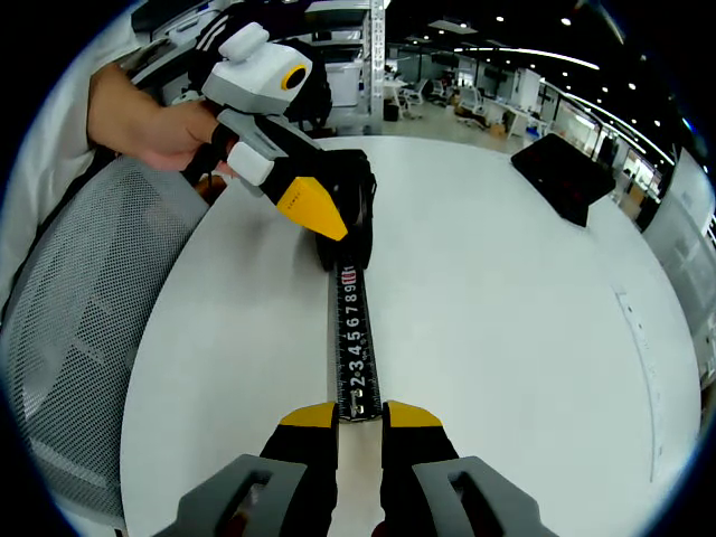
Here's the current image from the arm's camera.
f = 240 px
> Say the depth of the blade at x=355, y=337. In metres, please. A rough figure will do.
0.13
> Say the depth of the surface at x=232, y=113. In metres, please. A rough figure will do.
0.12
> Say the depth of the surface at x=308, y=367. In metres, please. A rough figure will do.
0.15
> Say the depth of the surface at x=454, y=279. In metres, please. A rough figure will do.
0.20
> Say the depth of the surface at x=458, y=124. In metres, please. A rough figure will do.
3.01
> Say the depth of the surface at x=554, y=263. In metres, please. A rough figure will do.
0.22
